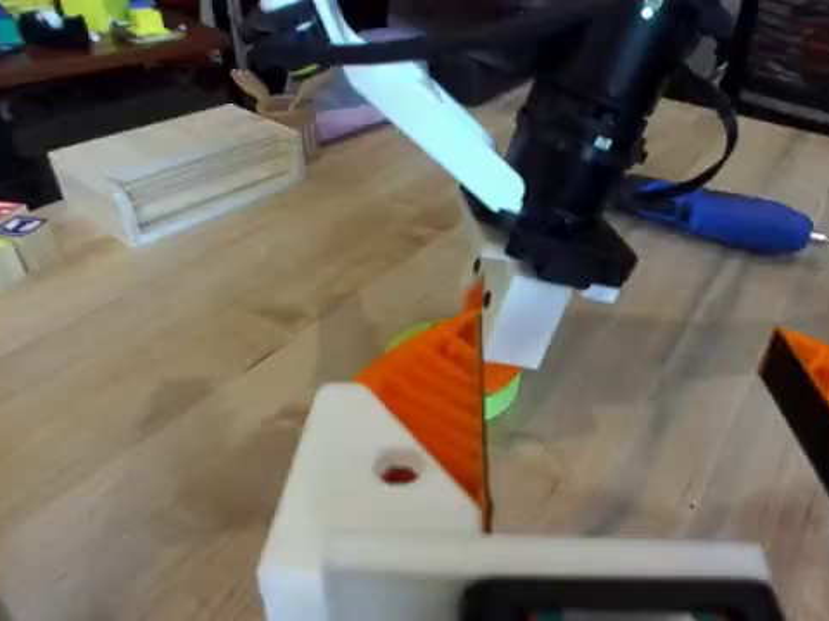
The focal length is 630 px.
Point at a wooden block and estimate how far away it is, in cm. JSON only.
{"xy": [26, 230], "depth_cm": 48.4}
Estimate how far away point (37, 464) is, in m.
0.34
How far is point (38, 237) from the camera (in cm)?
48.9
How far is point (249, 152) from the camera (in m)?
0.60
